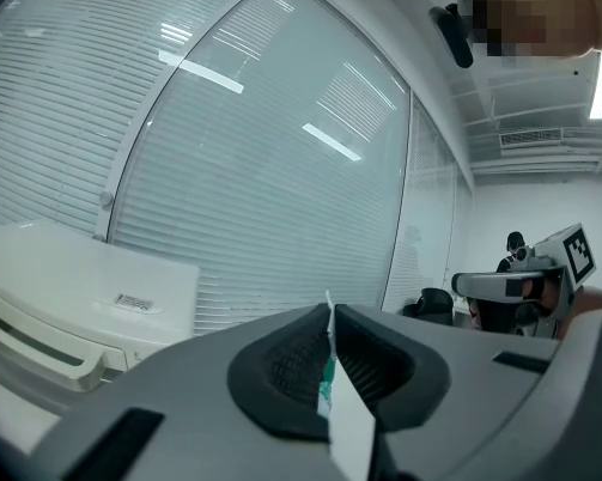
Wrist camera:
Which one is closer to the lens, the spot at (330, 235) or the spot at (490, 164), in this image? Reply in plain English. Answer: The nearer one is the spot at (330, 235).
how far between the spot at (292, 297) and the spot at (281, 59)
Round it. Reply in plain English. Answer: Somewhere around 83cm.
The spot at (263, 217) closer than 20cm to the lens? Answer: No.
